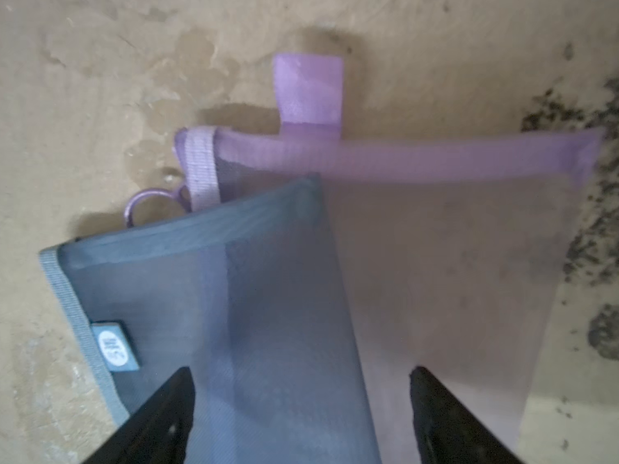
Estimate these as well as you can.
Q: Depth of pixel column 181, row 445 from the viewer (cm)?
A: 8.6
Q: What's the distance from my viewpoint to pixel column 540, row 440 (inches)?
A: 4.1
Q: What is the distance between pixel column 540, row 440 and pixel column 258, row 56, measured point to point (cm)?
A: 16.0
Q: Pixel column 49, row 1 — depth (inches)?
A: 3.8
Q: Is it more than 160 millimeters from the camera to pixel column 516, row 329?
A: No.
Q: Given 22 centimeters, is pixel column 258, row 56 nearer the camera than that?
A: Yes.
